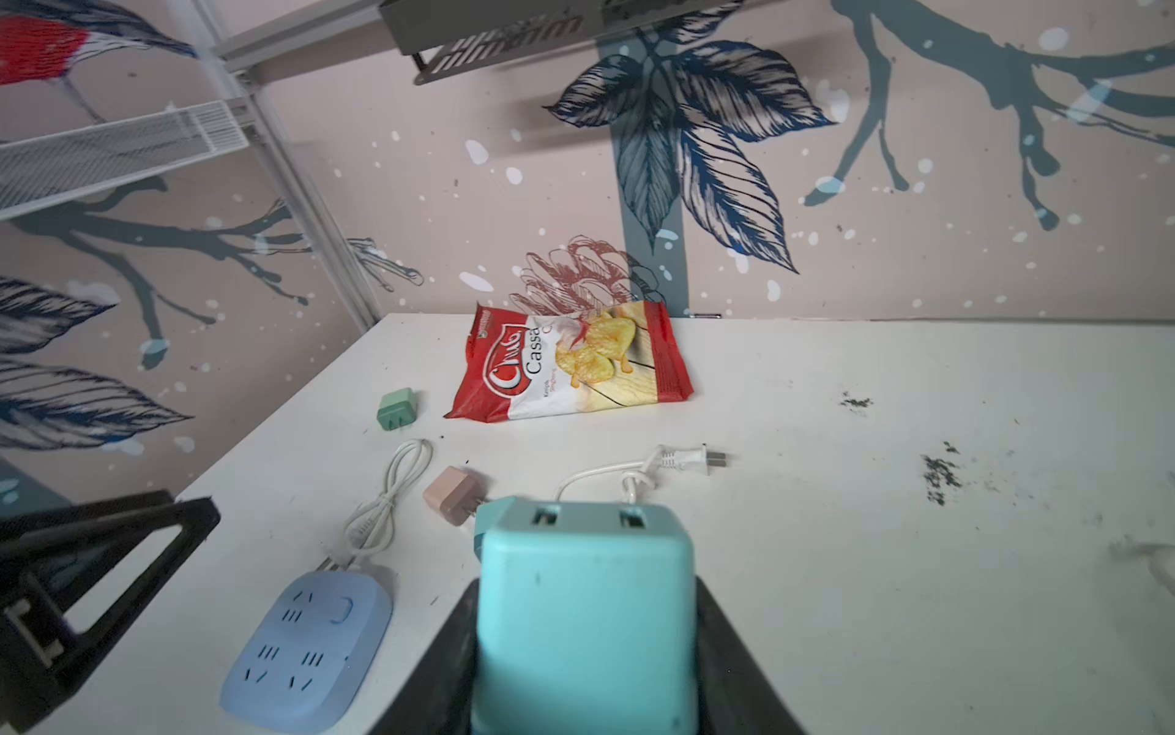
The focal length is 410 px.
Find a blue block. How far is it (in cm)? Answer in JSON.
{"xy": [585, 601], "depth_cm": 7.3}
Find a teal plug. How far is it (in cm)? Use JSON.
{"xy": [398, 407], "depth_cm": 52.8}
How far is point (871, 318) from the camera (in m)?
0.54
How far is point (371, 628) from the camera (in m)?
0.33
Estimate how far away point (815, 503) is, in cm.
34.8
